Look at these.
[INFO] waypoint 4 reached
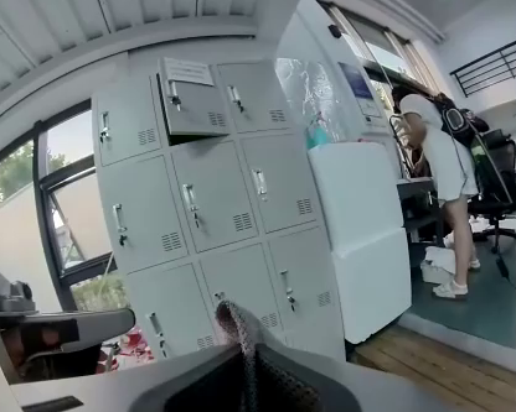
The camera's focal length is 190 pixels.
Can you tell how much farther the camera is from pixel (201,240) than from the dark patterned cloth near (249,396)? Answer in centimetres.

63.4 centimetres

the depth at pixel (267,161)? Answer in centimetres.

84.3 centimetres

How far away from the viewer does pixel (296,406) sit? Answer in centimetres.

4.8 centimetres

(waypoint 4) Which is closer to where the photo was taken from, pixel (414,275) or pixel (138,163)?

pixel (138,163)

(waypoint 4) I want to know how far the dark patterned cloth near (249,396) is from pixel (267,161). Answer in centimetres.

83.2 centimetres

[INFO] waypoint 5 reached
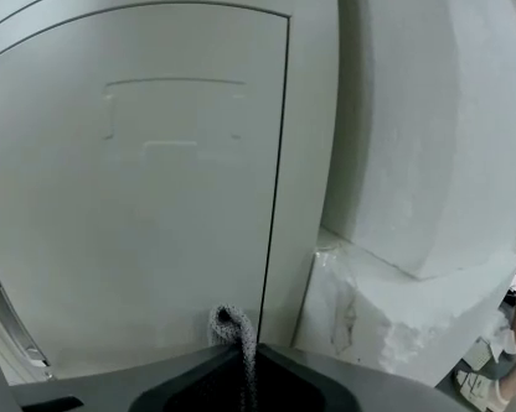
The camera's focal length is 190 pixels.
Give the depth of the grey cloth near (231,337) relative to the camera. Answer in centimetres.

9.0 centimetres

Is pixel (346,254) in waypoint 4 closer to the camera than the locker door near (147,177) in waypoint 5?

no

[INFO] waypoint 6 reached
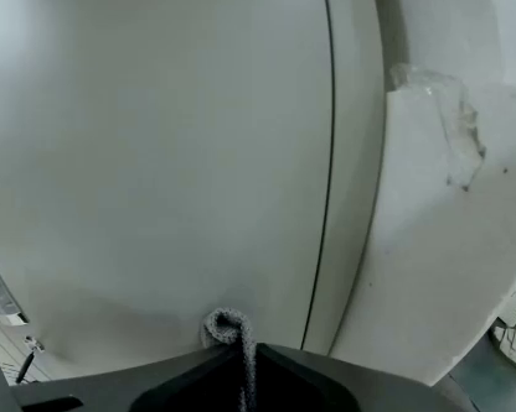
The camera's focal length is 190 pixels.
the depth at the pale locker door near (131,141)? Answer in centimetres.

6.4 centimetres

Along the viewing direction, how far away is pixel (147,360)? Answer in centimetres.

8.9 centimetres

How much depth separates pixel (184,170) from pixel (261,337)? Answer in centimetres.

3.2 centimetres

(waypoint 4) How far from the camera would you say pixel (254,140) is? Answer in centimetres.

84.6 centimetres

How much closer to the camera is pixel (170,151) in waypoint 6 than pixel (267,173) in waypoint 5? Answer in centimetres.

2.8 centimetres

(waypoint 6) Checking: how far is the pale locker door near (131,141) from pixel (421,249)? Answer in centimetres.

13.9 centimetres

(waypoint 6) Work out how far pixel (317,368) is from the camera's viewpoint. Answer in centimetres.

6.0 centimetres

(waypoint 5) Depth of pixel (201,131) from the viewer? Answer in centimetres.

8.5 centimetres

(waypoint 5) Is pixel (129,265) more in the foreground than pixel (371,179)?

yes

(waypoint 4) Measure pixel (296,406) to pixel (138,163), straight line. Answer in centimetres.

85.4 centimetres

